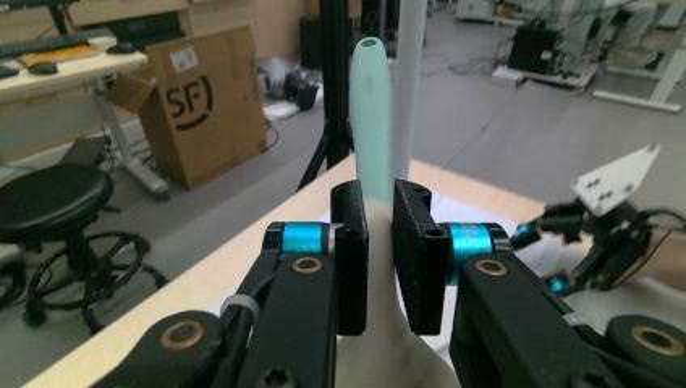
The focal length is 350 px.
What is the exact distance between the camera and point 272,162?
1881mm

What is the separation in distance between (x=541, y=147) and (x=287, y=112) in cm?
157.6

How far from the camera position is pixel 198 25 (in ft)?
8.150

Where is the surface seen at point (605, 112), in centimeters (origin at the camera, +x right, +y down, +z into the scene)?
(181.0, -56.4, 240.1)

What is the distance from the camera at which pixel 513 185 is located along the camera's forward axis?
67.08 inches

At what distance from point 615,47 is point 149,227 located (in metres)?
4.183

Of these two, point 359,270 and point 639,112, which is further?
point 639,112

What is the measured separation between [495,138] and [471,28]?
124.19 inches

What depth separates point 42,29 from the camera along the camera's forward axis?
5.783 ft

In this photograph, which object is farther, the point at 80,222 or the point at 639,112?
the point at 639,112

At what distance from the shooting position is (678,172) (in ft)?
5.807

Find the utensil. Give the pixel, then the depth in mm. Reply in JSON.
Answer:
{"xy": [372, 122], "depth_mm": 116}

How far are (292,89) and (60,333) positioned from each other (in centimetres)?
185.5

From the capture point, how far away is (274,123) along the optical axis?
227.5 centimetres

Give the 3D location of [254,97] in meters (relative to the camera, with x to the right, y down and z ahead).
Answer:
(-0.456, -0.497, 1.809)

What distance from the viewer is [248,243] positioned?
20.21 inches

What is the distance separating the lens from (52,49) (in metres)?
1.337

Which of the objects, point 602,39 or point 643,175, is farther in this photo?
point 602,39
